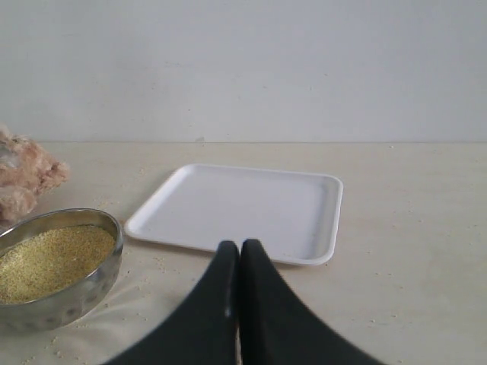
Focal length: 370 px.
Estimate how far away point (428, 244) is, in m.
0.425
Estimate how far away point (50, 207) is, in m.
0.553
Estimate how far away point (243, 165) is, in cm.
62.7
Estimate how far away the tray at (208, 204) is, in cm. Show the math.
Physical span ≈ 26.2 cm
Edge pixels: (148, 199), (338, 223)
Apparent span = √((338 - 148)² + (223 - 199)²) = 192 px
Depth = focal length · physical span / apparent span = 370 · 26.2 / 192 = 50.5 cm
